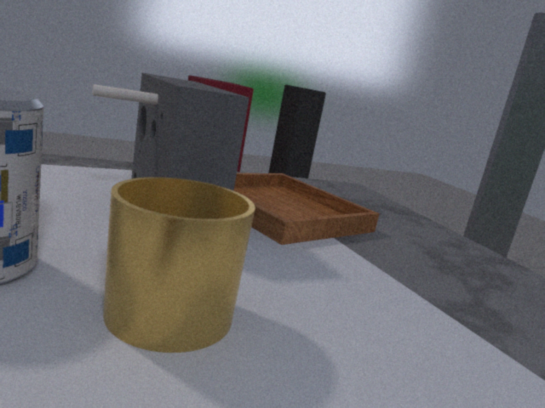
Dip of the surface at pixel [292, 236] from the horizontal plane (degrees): 90
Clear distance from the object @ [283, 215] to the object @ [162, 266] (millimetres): 128
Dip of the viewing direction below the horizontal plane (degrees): 15
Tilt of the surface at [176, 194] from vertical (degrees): 1
